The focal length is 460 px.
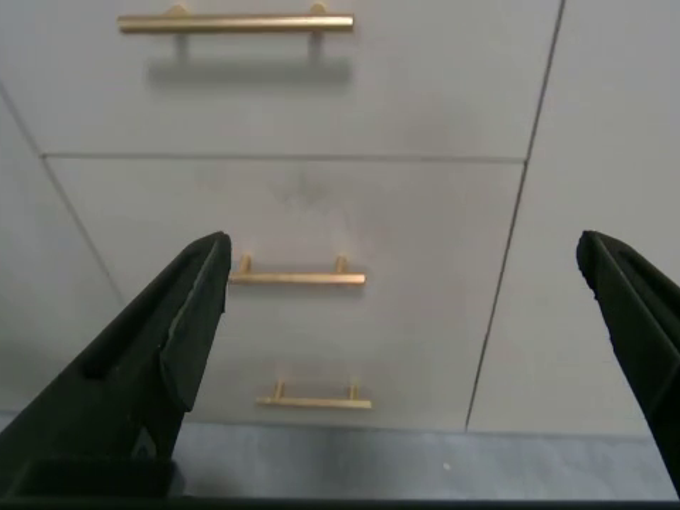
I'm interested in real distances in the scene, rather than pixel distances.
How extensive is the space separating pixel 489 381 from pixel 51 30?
0.519 metres

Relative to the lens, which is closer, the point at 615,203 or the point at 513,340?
the point at 615,203

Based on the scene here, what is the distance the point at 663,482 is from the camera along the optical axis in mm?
655

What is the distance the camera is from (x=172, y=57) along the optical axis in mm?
310

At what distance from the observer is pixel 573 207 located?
0.356 m

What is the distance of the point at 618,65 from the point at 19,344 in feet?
2.240

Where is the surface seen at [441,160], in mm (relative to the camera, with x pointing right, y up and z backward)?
(76, 70, -340)

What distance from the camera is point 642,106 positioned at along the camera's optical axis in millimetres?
294

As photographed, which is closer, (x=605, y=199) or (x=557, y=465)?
(x=605, y=199)

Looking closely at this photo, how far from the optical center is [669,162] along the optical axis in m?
0.320

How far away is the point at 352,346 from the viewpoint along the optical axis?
0.512m

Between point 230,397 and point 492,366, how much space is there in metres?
0.341

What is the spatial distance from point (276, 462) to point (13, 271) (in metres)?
0.454

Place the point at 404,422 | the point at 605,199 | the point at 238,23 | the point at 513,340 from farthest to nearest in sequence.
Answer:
the point at 404,422, the point at 513,340, the point at 605,199, the point at 238,23

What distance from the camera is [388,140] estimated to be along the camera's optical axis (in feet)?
1.096

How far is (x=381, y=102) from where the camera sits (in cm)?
31.5

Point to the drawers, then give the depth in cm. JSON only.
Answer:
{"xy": [292, 206], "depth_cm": 38.6}

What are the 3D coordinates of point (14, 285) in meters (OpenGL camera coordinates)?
(-0.336, -0.032, -0.502)
